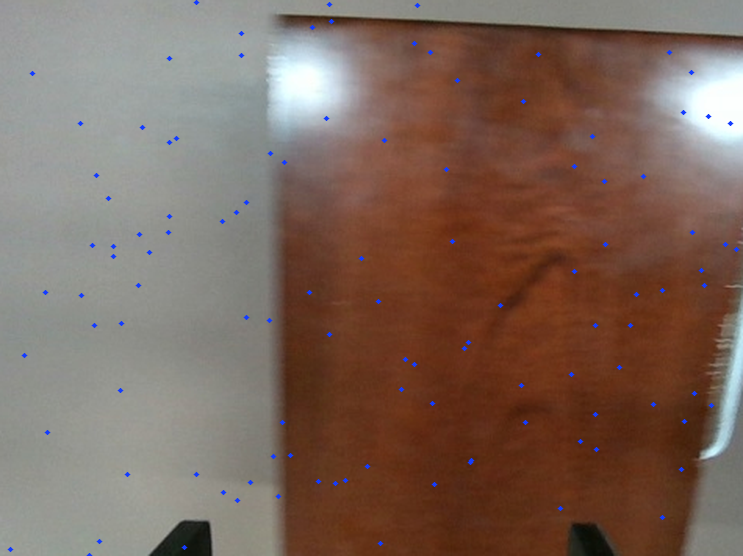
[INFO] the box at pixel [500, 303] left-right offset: Right 0.050 m.
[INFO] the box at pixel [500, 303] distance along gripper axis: 0.181 m.
